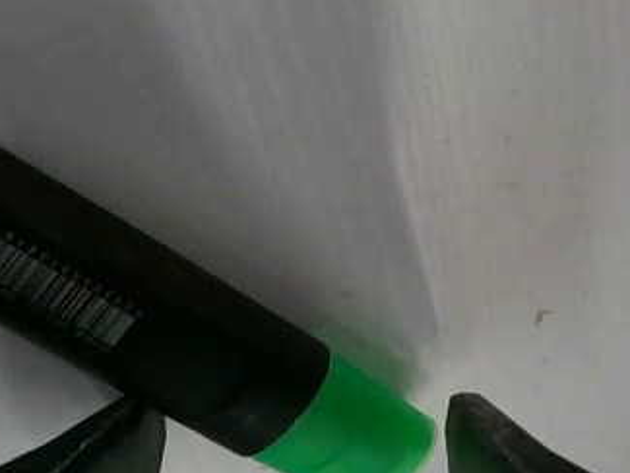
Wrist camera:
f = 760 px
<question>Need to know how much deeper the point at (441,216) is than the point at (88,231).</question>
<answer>The extra depth of the point at (441,216) over the point at (88,231) is 2.2 cm.</answer>
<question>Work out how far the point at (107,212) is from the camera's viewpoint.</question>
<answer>Along the camera's viewing axis, the point at (107,212) is 12.4 cm out.</answer>
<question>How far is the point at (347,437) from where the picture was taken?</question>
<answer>The range from the camera to the point at (347,437) is 13.8 cm.</answer>
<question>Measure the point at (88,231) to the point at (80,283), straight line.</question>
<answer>Measured point to point, the point at (88,231) and the point at (80,283) are 0.8 cm apart.</answer>
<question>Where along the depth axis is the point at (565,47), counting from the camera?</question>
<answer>The camera depth at the point at (565,47) is 12.8 cm.</answer>
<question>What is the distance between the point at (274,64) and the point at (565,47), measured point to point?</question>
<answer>A straight line from the point at (274,64) to the point at (565,47) would be 4.8 cm long.</answer>
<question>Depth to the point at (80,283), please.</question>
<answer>Along the camera's viewing axis, the point at (80,283) is 11.9 cm out.</answer>
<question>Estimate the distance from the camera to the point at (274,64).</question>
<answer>From where the picture was taken, the point at (274,64) is about 12.0 cm away.</answer>
